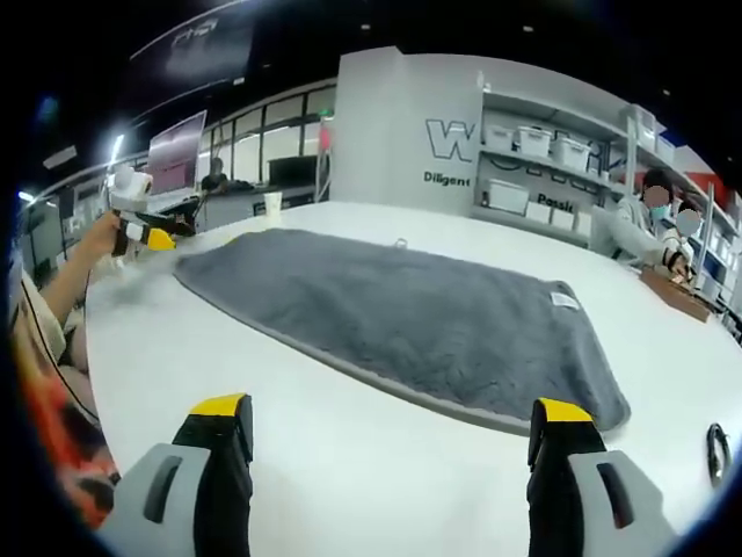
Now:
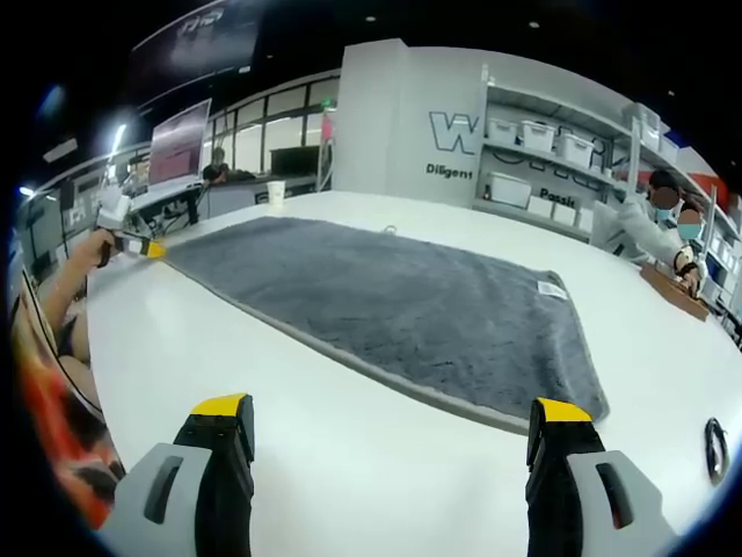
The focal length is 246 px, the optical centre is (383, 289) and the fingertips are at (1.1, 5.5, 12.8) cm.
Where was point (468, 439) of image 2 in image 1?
[476, 445]
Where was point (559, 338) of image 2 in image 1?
[581, 348]
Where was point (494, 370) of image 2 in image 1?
[516, 382]
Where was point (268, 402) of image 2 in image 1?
[271, 411]
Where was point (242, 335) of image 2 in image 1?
[246, 346]
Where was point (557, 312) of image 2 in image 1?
[573, 323]
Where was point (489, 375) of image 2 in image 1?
[512, 386]
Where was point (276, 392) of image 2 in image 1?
[280, 400]
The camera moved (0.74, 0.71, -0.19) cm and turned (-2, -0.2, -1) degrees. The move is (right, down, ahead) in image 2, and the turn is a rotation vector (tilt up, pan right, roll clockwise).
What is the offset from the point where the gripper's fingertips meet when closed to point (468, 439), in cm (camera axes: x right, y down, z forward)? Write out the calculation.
Match in image 1: (476, 445)
Lens distortion: too large to triangulate
Estimated depth ≈ 13.3 cm
Right of the camera ≈ 5.6 cm
Down from the camera ≈ 9.9 cm
From the fingertips = (right, down, depth) - fingertips = (5.6, 9.9, 13.3) - (1.1, 5.5, 12.8) = (4.5, 4.4, 0.5) cm
Between the fingers? no
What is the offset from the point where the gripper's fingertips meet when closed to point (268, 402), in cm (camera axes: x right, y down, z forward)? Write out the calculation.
Match in image 1: (271, 411)
Lens distortion: too large to triangulate
Estimated depth ≈ 14.6 cm
Right of the camera ≈ -8.1 cm
Down from the camera ≈ 8.0 cm
From the fingertips = (right, down, depth) - fingertips = (-8.1, 8.0, 14.6) - (1.1, 5.5, 12.8) = (-9.2, 2.5, 1.8) cm
Between the fingers? no
